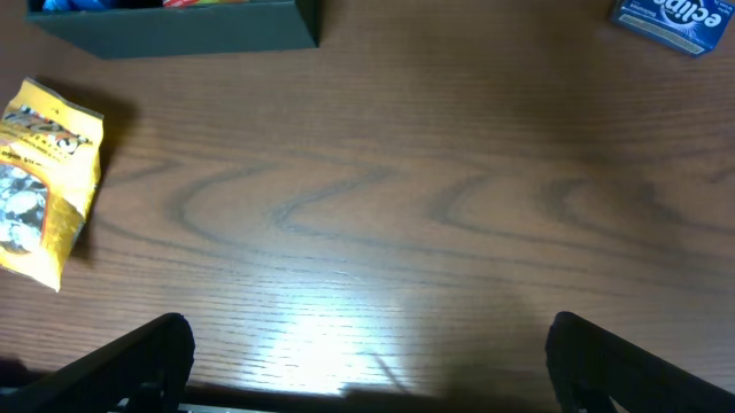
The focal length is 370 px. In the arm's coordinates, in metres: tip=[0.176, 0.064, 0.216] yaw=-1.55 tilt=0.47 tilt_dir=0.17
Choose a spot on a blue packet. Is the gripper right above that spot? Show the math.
Blue packet: at (685, 23)
Where the gripper would land: (385, 255)
Offset right in the image ≈ 0.229 m
Offset up in the image ≈ 0.183 m
Image right, in the arm's axes = (cos(yaw), sin(yaw)) = (cos(-1.55), sin(-1.55)) = (0.021, -1.000)
Image up, in the arm's axes = (-sin(yaw), cos(yaw)) = (1.000, 0.021)
Move = offset right · image right + offset up · image up = 0.229 · (0.021, -1.000) + 0.183 · (1.000, 0.021) = (0.188, -0.225) m
Target = tip + move = (0.176, 0.064) + (0.188, -0.225) = (0.364, -0.161) m
Distance to move = √(0.188² + (-0.225)²) = 0.293 m
Lined up (within 0.02 m)? 0.293 ≥ 0.02, so no
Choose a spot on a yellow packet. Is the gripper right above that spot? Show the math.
Yellow packet: at (49, 127)
Where the gripper would land: (385, 255)
Offset right in the image ≈ -0.281 m
Offset up in the image ≈ 0.105 m
Image right, in the arm's axes = (cos(yaw), sin(yaw)) = (cos(-1.55), sin(-1.55)) = (0.021, -1.000)
Image up, in the arm's axes = (-sin(yaw), cos(yaw)) = (1.000, 0.021)
Move = offset right · image right + offset up · image up = -0.281 · (0.021, -1.000) + 0.105 · (1.000, 0.021) = (0.099, 0.283) m
Target = tip + move = (0.176, 0.064) + (0.099, 0.283) = (0.275, 0.347) m
Distance to move = √(0.099² + 0.283²) = 0.300 m
Lined up (within 0.02 m)? 0.300 ≥ 0.02, so no
